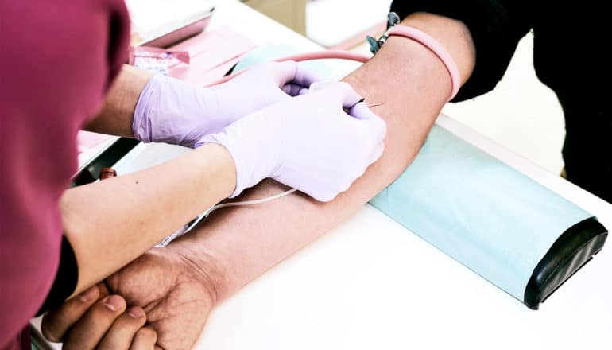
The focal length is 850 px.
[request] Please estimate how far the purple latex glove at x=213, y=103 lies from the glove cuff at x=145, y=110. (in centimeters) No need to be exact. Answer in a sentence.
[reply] The estimated distance from the glove cuff at x=145, y=110 to the purple latex glove at x=213, y=103 is 7 centimeters.
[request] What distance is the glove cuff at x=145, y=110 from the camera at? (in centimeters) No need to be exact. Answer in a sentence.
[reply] The range from the camera to the glove cuff at x=145, y=110 is 89 centimeters.
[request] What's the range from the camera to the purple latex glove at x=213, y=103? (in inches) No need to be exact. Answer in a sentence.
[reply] The purple latex glove at x=213, y=103 is at a depth of 35 inches.
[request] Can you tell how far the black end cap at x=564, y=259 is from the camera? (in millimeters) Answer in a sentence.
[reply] Looking through the camera, the black end cap at x=564, y=259 is about 824 millimeters away.
